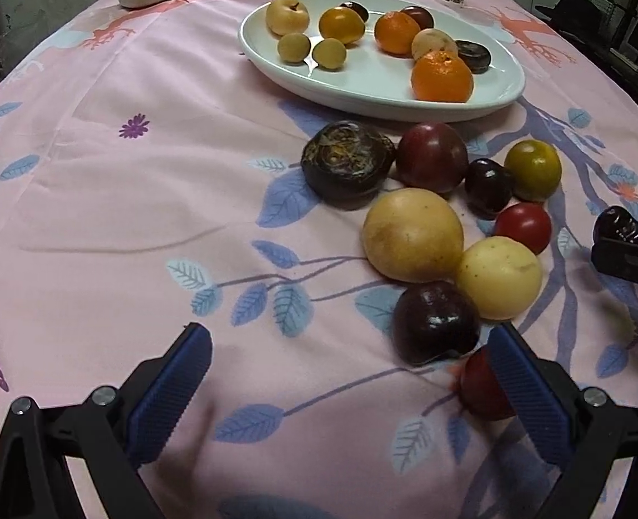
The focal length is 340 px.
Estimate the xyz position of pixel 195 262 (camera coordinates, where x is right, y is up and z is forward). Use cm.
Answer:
(-5.8, -0.2, 15.4)

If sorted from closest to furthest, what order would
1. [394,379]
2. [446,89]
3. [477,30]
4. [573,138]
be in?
[394,379] < [446,89] < [573,138] < [477,30]

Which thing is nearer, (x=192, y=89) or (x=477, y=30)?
(x=192, y=89)

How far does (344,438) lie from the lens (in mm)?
111

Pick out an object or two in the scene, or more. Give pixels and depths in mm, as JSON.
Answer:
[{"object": "small red tomato", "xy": [479, 386], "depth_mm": 109}]

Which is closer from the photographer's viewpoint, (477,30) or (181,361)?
(181,361)

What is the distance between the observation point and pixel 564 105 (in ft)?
0.846

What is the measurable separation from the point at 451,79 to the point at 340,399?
0.204 m

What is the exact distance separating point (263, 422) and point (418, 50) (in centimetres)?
28.2

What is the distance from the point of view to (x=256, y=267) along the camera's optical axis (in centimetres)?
15.3

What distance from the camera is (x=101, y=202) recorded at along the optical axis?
17.0 cm

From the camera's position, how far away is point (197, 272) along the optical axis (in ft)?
0.496

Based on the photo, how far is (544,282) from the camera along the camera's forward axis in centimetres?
15.1

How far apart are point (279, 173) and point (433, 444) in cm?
15.2

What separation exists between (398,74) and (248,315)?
0.227m

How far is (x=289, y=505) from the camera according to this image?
0.091m

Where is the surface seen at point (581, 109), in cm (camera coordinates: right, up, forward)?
(28.0, 15.5, 25.8)

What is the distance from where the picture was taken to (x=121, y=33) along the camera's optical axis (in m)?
0.316
